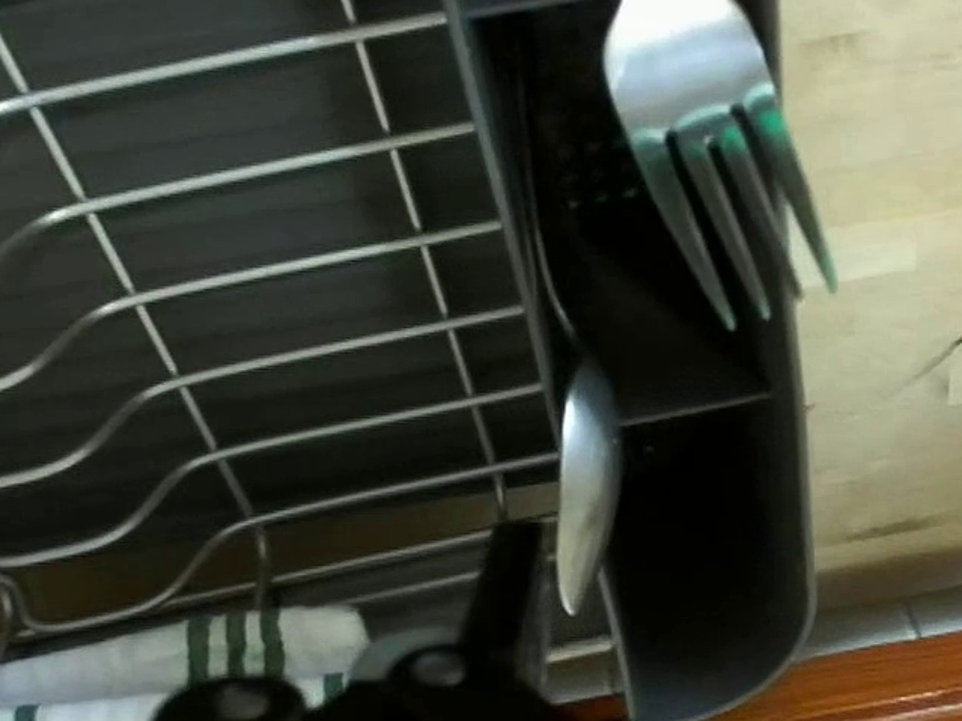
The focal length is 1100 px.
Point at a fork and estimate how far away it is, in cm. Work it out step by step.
Location: (691, 86)
Edges: (625, 131), (771, 76)
Size in pixels = sqrt((771 - 625)^2 + (131 - 76)^2) = 156 px
Real size ≈ 2.7 cm
Distance from the camera = focal length * real size / size in pixels = 1100 * 2.7 / 156 = 19.0 cm
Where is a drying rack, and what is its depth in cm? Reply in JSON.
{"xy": [116, 209], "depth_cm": 30.9}
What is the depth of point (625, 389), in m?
0.250
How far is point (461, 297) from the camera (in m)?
0.343
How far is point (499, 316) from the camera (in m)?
0.346
